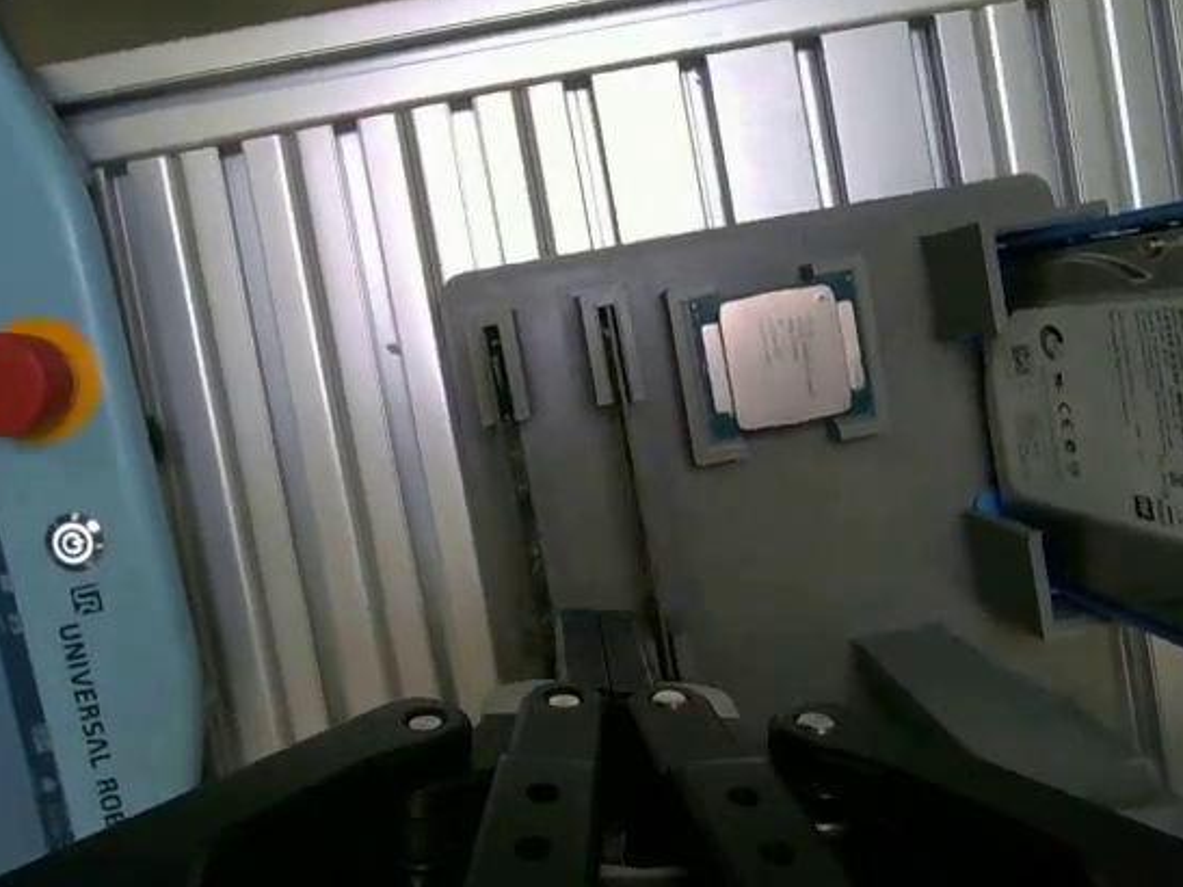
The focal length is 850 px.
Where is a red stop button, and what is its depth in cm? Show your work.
Pixel: (9, 384)
Endpoints: (10, 334), (10, 438)
Size in pixels = 438 - 334 = 104 px
True size ≈ 2.8 cm
Depth = focal length * true size / size in pixels = 850 * 2.8 / 104 = 22.9 cm
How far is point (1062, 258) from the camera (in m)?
0.227
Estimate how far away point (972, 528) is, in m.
0.280
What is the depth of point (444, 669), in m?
0.292
